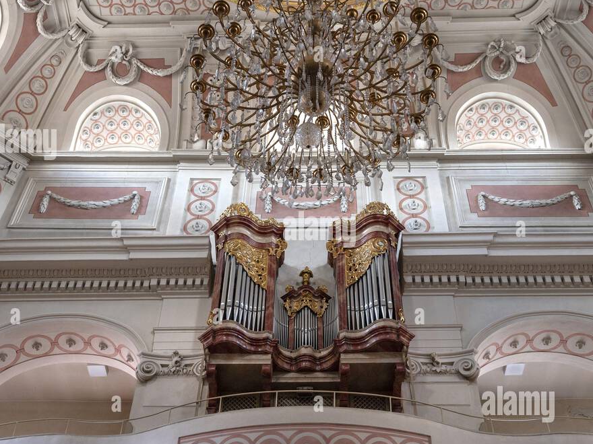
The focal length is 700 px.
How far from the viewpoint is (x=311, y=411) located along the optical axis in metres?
6.68

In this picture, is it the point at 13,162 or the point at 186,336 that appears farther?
the point at 13,162

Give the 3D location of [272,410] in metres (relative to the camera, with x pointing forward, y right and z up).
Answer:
(6.72, -0.23, -1.84)

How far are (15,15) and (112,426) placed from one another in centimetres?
656

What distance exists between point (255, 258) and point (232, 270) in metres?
0.39

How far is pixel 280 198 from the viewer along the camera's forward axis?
35.4ft

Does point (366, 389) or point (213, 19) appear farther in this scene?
point (213, 19)

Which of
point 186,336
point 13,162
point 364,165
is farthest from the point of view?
point 13,162

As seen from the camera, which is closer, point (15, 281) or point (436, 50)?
point (15, 281)

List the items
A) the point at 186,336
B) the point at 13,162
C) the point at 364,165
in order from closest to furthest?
the point at 364,165 → the point at 186,336 → the point at 13,162

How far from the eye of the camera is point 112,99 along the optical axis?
12.3 metres

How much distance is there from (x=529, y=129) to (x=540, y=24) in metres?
1.73

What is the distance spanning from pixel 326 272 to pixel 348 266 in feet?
2.08

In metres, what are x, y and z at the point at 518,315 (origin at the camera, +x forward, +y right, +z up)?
(9.06, 2.92, -1.23)

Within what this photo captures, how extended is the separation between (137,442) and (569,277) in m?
6.00

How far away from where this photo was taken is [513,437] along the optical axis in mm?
6909

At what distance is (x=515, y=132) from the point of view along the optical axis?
11933mm

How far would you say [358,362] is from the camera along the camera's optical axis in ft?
25.7

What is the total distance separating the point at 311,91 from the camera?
23.2 feet

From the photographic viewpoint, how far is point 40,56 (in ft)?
38.4

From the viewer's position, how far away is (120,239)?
32.1ft

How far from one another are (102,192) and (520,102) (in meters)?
7.08

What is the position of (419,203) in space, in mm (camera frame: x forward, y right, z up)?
(10609, 1872, 280)
